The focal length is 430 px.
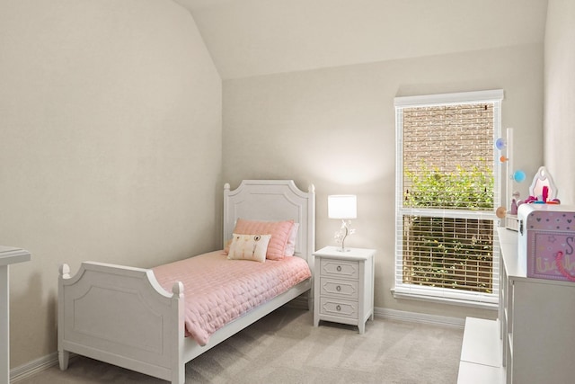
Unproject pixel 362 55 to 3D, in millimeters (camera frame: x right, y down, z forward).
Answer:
(698, -1271, 4039)

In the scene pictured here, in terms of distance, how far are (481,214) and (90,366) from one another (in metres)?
3.26

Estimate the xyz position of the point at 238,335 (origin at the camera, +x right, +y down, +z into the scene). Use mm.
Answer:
(-408, 1198, 3615)

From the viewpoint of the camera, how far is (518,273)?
55.5 inches

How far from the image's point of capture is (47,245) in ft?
9.79

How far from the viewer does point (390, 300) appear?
13.3 feet

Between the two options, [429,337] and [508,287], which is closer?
[508,287]

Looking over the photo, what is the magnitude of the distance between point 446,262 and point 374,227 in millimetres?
710

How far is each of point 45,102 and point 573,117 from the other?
313 centimetres

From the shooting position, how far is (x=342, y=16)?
12.5 ft

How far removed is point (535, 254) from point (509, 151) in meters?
2.20

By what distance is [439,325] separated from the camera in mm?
3850

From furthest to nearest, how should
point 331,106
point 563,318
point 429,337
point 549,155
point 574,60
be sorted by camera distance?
point 331,106, point 429,337, point 549,155, point 574,60, point 563,318

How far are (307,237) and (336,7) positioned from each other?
2127mm

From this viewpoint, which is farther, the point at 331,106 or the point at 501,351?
the point at 331,106

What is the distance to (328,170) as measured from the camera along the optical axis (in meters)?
4.29

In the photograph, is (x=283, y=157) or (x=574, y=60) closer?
(x=574, y=60)

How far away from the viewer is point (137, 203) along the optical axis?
371cm

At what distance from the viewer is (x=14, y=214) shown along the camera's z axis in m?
2.78

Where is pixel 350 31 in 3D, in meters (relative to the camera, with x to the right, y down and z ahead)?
(0.57, -1.44, 3.89)

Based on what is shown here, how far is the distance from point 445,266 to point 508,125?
132 cm

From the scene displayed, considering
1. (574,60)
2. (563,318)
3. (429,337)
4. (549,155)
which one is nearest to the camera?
(563,318)

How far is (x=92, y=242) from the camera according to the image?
332cm
